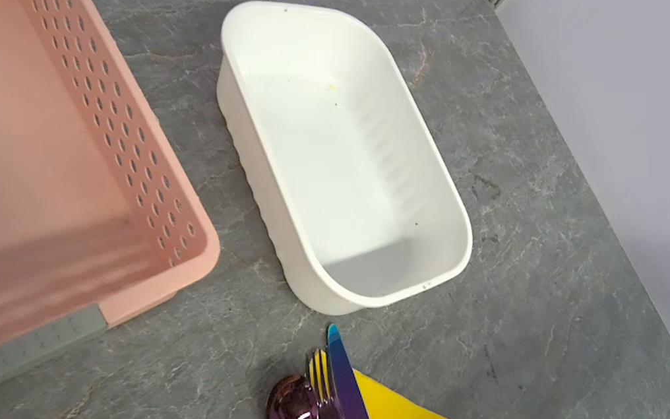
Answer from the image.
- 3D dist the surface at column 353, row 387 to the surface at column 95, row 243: 20 cm
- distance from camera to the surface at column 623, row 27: 65 cm
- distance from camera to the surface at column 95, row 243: 29 cm
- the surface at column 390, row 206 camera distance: 43 cm
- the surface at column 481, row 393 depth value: 39 cm
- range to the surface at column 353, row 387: 33 cm
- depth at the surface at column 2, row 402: 24 cm
